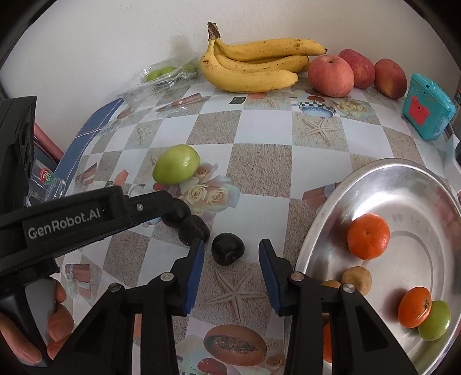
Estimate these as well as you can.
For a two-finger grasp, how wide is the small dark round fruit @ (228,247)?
around 2.6 cm
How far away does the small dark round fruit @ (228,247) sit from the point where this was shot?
around 13.1 cm
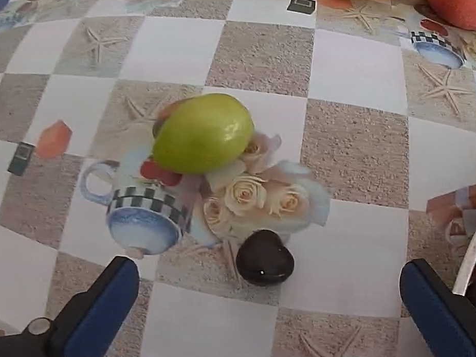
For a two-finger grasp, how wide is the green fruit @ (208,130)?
around 3.7 cm
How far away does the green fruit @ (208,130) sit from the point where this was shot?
around 15.0 cm
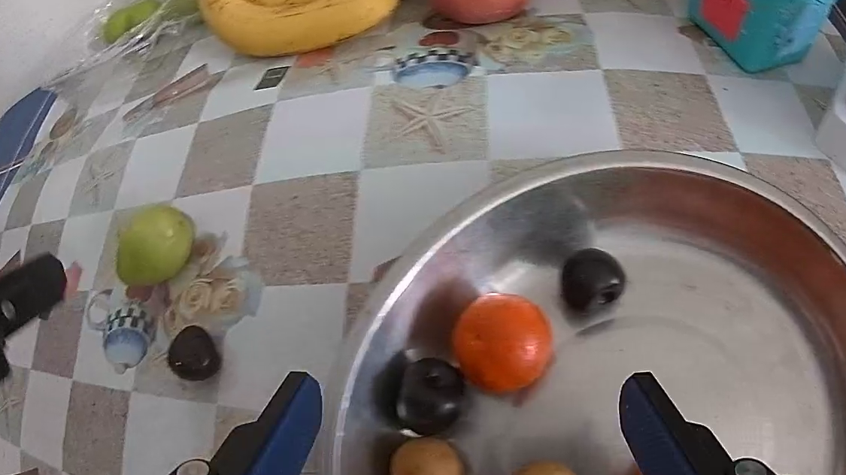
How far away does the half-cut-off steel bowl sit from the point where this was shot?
around 17.3 cm
